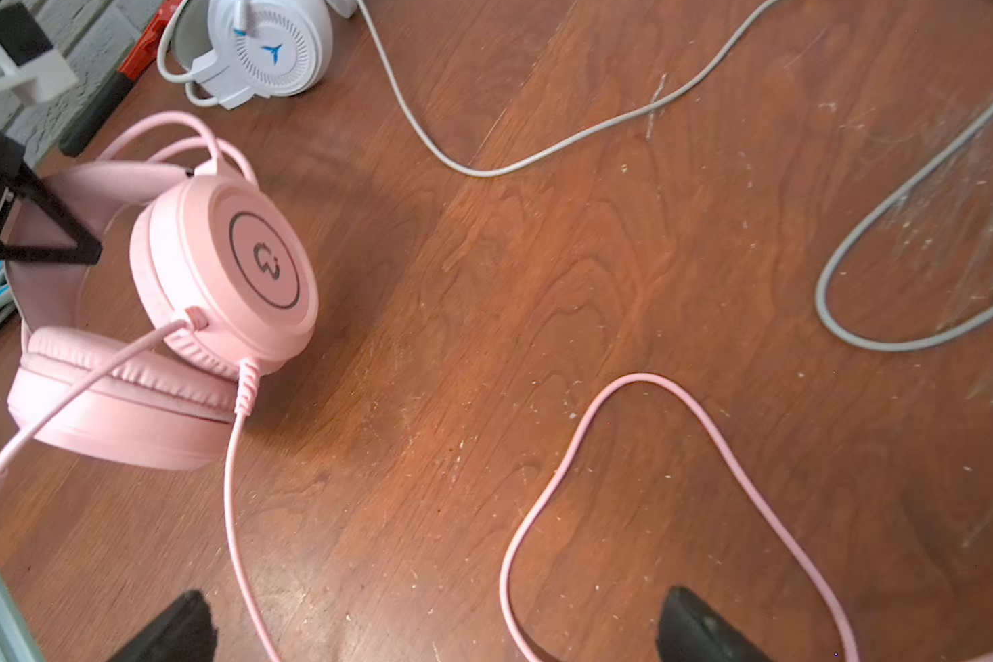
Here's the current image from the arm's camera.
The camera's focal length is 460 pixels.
> Please determine whether the pink headset at pixel (104,399) is within 35 centimeters of the gripper's fingertips in straight-line distance. Answer yes or no.
yes
> On the screen, to get to the pink headset at pixel (104,399), which vertical direction does the white headphones at pixel (249,30) need to take?
down
> Horizontally in the image, which side of the white headphones at pixel (249,30) is the gripper on?
right
> Is it true that advancing the gripper 20 centimeters would make its fingertips overshoot the white headphones at pixel (249,30)? Answer yes or no.
no
